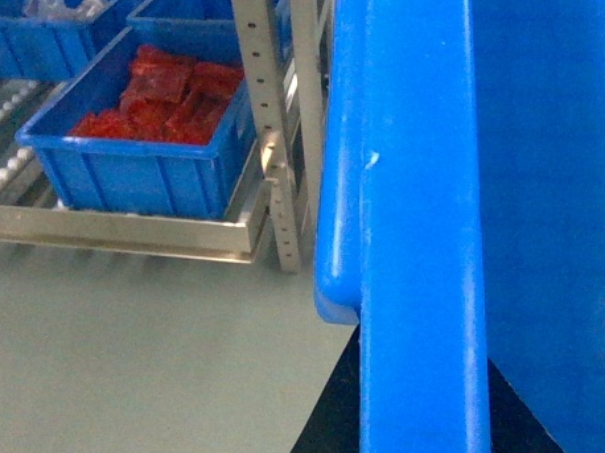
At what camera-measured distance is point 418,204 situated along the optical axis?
0.218ft

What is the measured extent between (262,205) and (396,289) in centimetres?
97.5

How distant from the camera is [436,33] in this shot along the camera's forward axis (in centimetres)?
7.3

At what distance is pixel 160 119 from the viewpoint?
1.11 m

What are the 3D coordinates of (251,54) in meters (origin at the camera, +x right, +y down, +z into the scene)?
(-0.078, -0.269, 0.846)

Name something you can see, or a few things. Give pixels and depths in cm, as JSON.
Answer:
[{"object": "shelf", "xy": [1, 173], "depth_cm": 113.5}]

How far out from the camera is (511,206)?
0.23m

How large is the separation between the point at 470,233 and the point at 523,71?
215 mm

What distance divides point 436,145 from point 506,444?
1.58 inches

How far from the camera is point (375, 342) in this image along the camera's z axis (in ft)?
0.21

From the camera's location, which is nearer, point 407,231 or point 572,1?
point 407,231

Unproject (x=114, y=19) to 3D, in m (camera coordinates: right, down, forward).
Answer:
(-0.457, -0.510, 1.354)

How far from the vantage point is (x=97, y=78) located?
1.13 meters

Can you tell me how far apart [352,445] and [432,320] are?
0.02 m

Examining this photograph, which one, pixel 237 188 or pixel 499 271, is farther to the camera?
pixel 237 188

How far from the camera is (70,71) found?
135.9cm

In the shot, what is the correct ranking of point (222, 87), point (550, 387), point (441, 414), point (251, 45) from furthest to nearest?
point (222, 87) > point (251, 45) > point (550, 387) > point (441, 414)

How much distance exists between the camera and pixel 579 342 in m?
0.21
